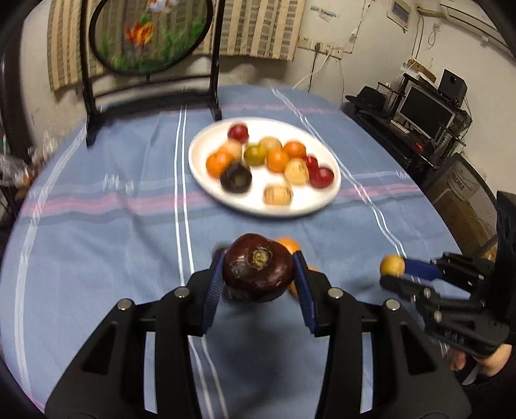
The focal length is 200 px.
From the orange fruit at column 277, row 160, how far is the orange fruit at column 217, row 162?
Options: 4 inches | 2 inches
4 inches

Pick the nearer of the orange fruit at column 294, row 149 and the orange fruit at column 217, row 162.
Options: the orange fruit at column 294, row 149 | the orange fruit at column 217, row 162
the orange fruit at column 217, row 162

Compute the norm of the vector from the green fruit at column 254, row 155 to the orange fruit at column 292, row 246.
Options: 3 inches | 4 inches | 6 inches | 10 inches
6 inches

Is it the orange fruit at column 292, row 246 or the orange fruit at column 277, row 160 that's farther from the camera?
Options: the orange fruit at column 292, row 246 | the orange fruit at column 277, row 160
the orange fruit at column 277, row 160

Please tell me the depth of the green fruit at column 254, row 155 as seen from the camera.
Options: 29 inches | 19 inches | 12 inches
12 inches

